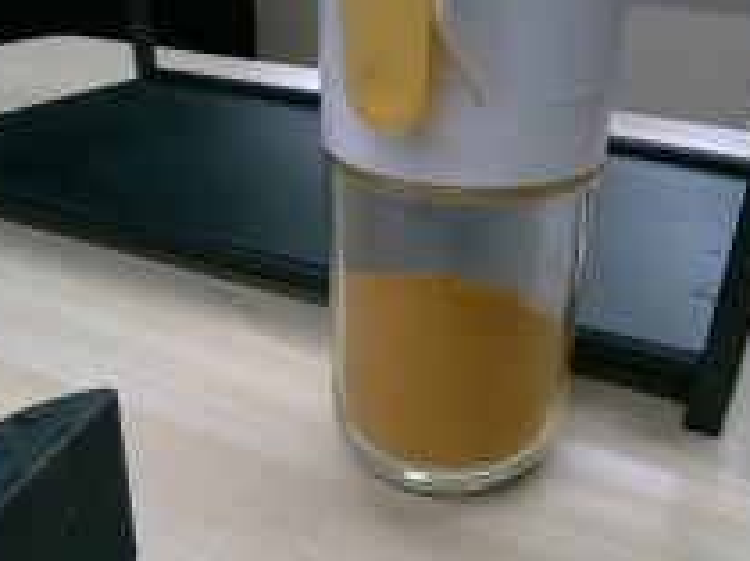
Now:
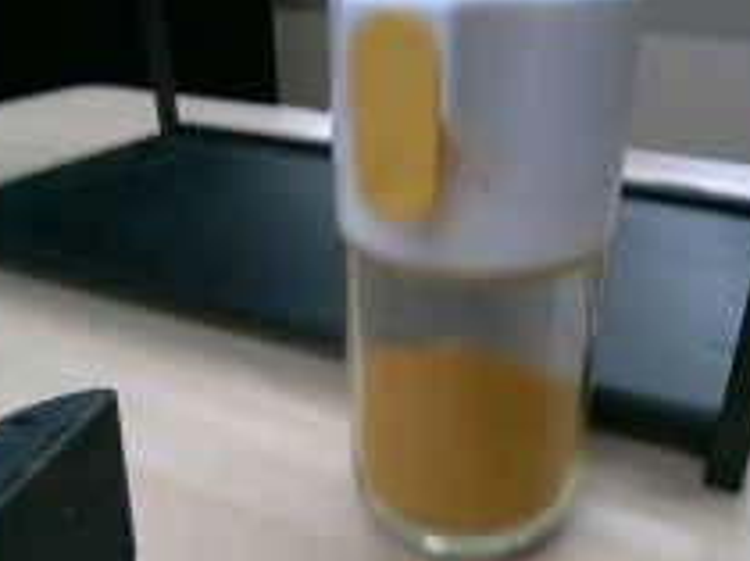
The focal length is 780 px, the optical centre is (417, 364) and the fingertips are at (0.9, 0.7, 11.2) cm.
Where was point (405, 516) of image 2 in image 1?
[384, 449]
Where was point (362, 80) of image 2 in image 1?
out of view
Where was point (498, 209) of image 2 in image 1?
[489, 122]
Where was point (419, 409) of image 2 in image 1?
[403, 337]
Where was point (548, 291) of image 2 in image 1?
[537, 213]
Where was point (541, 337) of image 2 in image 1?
[527, 262]
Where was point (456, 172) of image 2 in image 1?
[448, 81]
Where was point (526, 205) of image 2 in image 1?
[518, 119]
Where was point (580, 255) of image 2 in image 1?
[571, 175]
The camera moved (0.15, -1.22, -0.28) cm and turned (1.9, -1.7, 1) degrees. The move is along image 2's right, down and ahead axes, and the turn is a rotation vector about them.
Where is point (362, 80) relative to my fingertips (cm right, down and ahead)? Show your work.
Match in image 1: out of view, so can't triangulate
Depth by eye ≈ 15.0 cm
Right of the camera = (x - centre x) × depth / focal length = (362 - 417) × 15.0 / 780 = -1.1 cm
Down from the camera = (y - centre y) × depth / focal length = (80 - 364) × 15.0 / 780 = -5.5 cm
Offset = (right, down, depth) - fingertips = (-1.1, -5.5, 15.0) - (0.9, 0.7, 11.2) = (-2.0, -6.2, 3.8) cm
Is that point where the fingertips would close? no
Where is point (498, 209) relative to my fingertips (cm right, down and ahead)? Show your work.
Match in image 1: (489, 122)
Lens distortion: small
Without the rotation = (489, 122) rotated by (-1.9, 1.7, -1) degrees = (508, 148)
Disparity in y = 148 - 209 = -61 px
Pixels from centre = 148 - 364 = -216 px
Depth = (focal length × move down - pixels from centre × move ahead) / disparity = (780 × (-1.22) - (-216) × (-0.28)) / (-61) = (-951.6 - 60.48) / (-61) = -1012.08 / (-61) = 16.6 cm
Right of the camera = (x - centre x) × depth / focal length = (498 - 417) × 16.6 / 780 = 1.7 cm
Down from the camera = (y - centre y) × depth / focal length = (209 - 364) × 16.6 / 780 = -3.3 cm
Offset = (right, down, depth) - fingertips = (1.7, -3.3, 16.6) - (0.9, 0.7, 11.2) = (0.8, -4.0, 5.4) cm
Is that point where the fingertips would close? no
